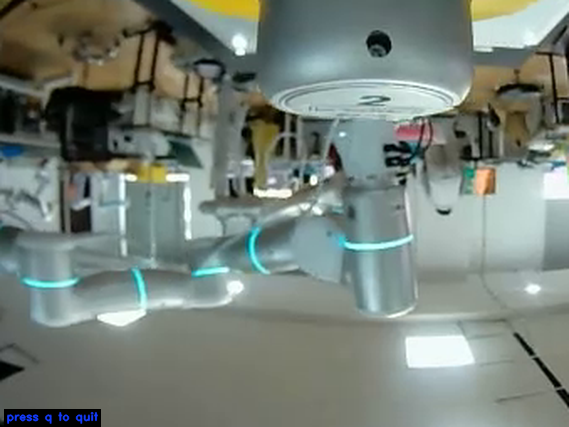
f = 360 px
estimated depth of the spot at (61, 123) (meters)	2.2
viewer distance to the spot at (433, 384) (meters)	2.5
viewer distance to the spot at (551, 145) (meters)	1.9
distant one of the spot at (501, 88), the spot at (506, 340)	spot at (506, 340)
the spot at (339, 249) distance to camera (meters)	0.5
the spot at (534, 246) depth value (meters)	4.0
